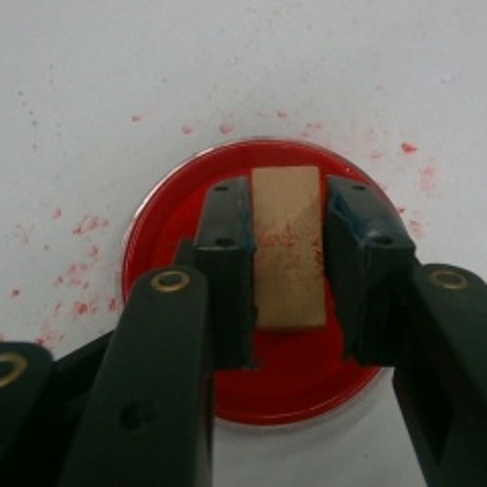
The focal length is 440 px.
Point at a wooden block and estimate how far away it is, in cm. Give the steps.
Pixel: (287, 187)
Edges: (283, 166), (291, 329)
Apparent size = √((291 - 283)² + (329 - 166)²) = 163 px
Physical size ≈ 3.6 cm
Depth = focal length × physical size / apparent size = 440 × 3.6 / 163 = 9.7 cm
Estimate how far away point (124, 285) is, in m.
0.116
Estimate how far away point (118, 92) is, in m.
0.143
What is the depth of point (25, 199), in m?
0.134
